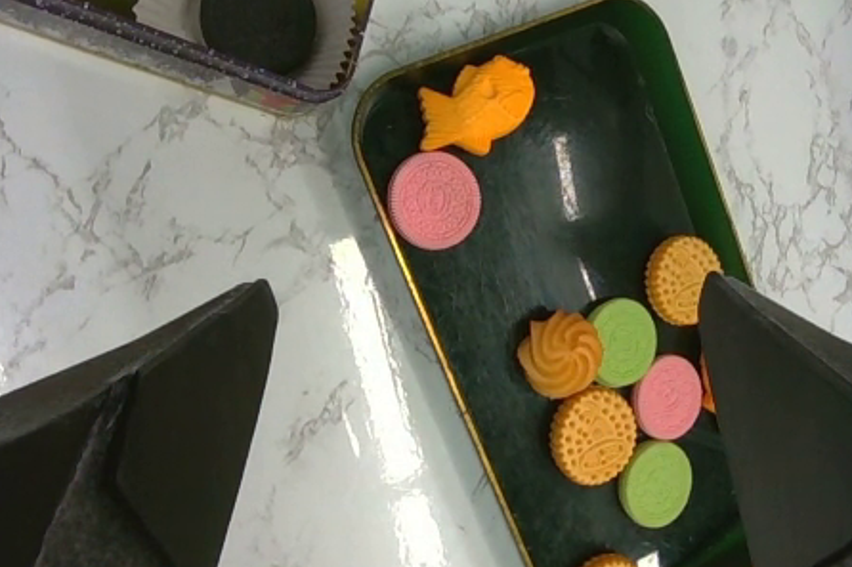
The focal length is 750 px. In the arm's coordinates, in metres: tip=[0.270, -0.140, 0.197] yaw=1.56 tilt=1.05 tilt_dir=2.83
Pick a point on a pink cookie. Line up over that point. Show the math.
Pink cookie: at (434, 189)
Going straight down, the gripper lands at: (288, 285)
Gap right in the image ≈ 0.062 m
Gap up in the image ≈ 0.042 m
Image right, in the arm's axes = (cos(yaw), sin(yaw)) = (cos(1.56), sin(1.56)) = (0.011, 1.000)
Image up, in the arm's axes = (-sin(yaw), cos(yaw)) = (-1.000, 0.011)
Move = gap right · image right + gap up · image up = 0.062 · (0.011, 1.000) + 0.042 · (-1.000, 0.011) = (-0.041, 0.062) m
Goal = tip + move = (0.270, -0.140) + (-0.041, 0.062) = (0.229, -0.078) m
Distance to move = √((-0.041)² + 0.062²) = 0.074 m
Already lined up (within 0.02 m)? 0.074 ≥ 0.02, so no
